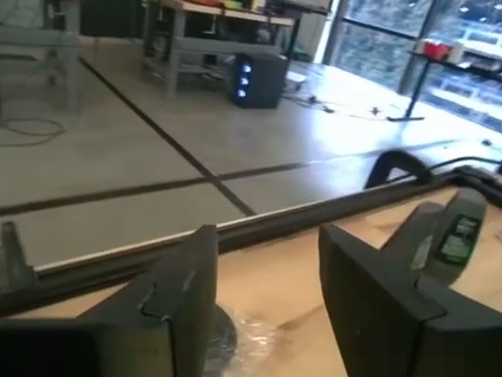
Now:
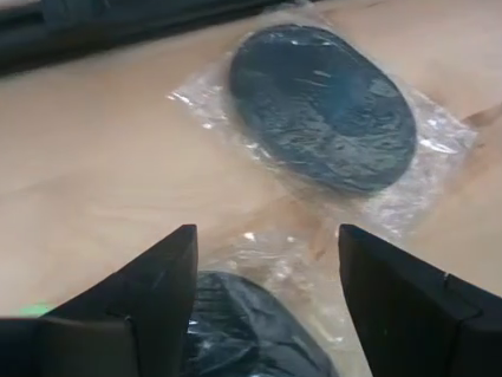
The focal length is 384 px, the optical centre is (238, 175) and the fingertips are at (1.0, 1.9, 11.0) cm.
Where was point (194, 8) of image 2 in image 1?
[92, 278]
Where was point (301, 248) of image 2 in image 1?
out of view
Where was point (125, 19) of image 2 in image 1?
[46, 287]
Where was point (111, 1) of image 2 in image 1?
[40, 278]
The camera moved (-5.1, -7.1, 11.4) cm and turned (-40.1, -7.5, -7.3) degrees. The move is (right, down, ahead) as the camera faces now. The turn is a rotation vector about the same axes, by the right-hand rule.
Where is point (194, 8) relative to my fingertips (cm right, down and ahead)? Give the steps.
In image 1: (92, 278)
Lens distortion: small
Corrected for the turn = (92, 278) rotated by (40.1, 7.5, 7.3) degrees = (146, -21)
Shift in x = 146 - 194 = -48 px
Pixels from centre = 146 - 238 = -92 px
Depth = (focal length · move right - pixels from centre · move ahead) / shift = (384 · (-5.1) - (-92) · 11.4) / (-48) = (-1958.4 - (-1048.8)) / (-48) = -909.6 / (-48) = 18.9 cm
Right of the camera = (x - centre x) · depth / focal length = (194 - 238) · 18.9 / 384 = -2.2 cm
Down from the camera = (y - centre y) · depth / focal length = (8 - 175) · 18.9 / 384 = -8.2 cm
From the fingertips = (right, down, depth) - fingertips = (-2.2, -8.2, 18.9) - (1.0, 1.9, 11.0) = (-3.2, -10.1, 7.9) cm
Between the fingers? no
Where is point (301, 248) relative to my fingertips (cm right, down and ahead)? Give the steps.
In image 1: out of view, so can't triangulate
Estimated depth ≈ 16.9 cm
Right of the camera = (x - centre x) · depth / focal length = (301 - 238) · 16.9 / 384 = 2.8 cm
Down from the camera = (y - centre y) · depth / focal length = (248 - 175) · 16.9 / 384 = 3.2 cm
From the fingertips = (right, down, depth) - fingertips = (2.8, 3.2, 16.9) - (1.0, 1.9, 11.0) = (1.8, 1.3, 5.9) cm
Between the fingers? no
